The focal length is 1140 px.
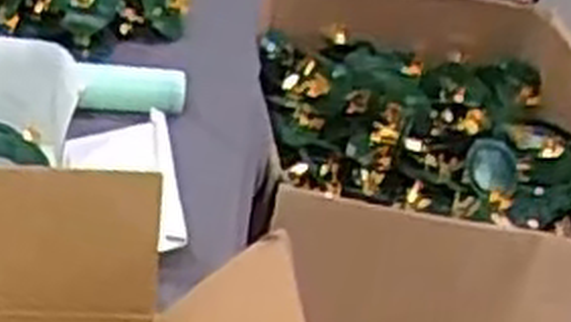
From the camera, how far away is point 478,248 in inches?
47.50

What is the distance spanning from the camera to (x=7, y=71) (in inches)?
46.04

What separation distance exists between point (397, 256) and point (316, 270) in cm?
8.5

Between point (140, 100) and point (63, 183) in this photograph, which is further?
point (140, 100)

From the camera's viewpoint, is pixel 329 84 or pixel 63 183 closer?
pixel 63 183

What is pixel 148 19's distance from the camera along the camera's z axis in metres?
1.367

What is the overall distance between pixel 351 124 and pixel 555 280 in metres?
0.334

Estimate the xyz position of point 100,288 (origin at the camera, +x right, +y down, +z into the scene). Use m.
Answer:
(-0.135, 0.093, 0.820)

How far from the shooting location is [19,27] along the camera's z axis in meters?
1.299

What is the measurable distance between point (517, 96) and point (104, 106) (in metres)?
0.551

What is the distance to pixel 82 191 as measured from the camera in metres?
0.777

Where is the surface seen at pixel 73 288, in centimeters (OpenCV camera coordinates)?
(-15.3, 9.3, 81.6)

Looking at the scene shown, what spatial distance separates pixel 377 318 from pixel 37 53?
46.0 centimetres

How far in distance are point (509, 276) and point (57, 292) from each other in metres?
0.576

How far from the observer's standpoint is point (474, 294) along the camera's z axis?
123.5 cm

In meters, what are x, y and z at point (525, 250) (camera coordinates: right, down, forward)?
(0.246, 0.092, 1.219)

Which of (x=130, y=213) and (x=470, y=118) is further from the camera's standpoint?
(x=470, y=118)

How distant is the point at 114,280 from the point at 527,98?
81.3 cm

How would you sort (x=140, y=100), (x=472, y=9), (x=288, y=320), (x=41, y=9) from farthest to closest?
(x=472, y=9) → (x=41, y=9) → (x=140, y=100) → (x=288, y=320)

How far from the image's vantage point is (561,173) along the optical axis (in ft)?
4.695

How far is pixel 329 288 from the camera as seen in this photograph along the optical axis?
1.220m

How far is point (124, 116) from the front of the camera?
119.8cm

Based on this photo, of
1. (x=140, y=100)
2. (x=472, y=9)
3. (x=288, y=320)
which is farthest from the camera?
(x=472, y=9)
